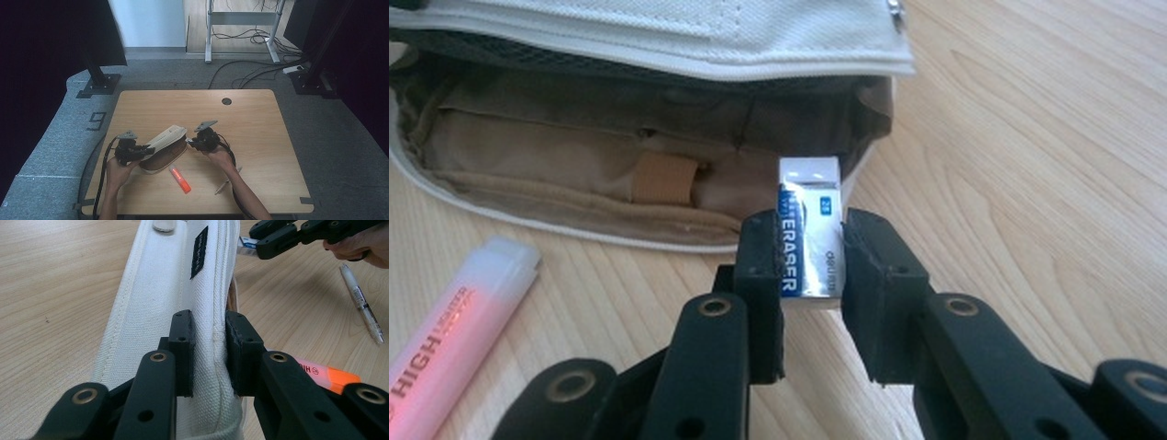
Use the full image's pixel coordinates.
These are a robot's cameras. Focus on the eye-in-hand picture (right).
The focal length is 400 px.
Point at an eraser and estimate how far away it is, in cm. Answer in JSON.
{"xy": [812, 235], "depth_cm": 9.3}
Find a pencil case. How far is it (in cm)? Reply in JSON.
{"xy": [617, 184], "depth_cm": 17.1}
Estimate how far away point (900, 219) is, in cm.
15.9
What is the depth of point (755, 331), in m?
0.075
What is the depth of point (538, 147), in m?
0.185
